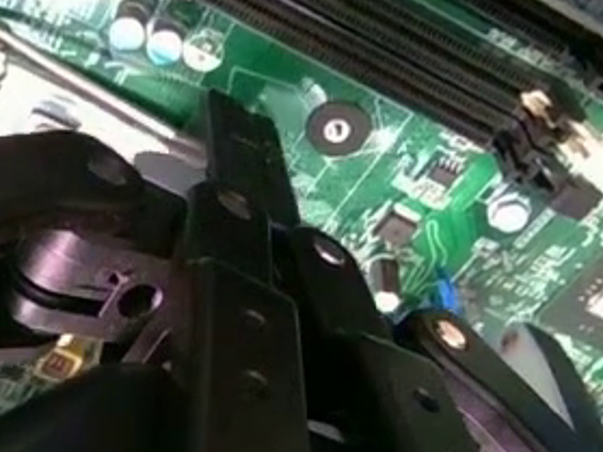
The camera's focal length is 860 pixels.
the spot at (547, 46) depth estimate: 6.0 in
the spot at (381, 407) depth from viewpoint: 3.7 in
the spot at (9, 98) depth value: 6.1 in
